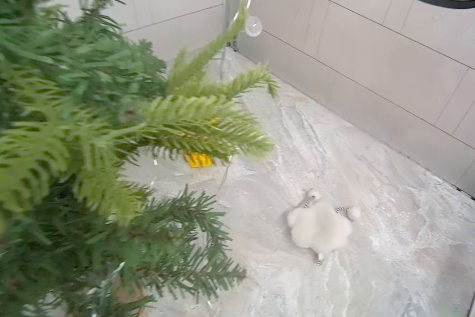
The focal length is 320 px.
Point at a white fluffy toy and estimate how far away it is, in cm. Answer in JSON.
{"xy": [317, 221], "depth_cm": 45.9}
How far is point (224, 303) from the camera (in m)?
0.393
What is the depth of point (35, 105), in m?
0.117
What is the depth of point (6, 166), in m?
0.098
